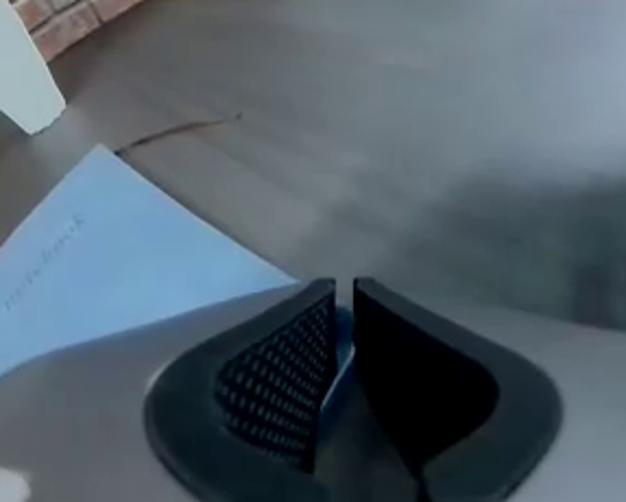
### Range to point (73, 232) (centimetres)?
18.5 centimetres.

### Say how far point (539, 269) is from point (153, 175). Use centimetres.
21.4 centimetres.

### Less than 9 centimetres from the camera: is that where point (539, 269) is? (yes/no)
No.

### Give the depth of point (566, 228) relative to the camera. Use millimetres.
119 millimetres.

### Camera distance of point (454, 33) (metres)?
0.194 metres.

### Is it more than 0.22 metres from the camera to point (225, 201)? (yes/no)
No.

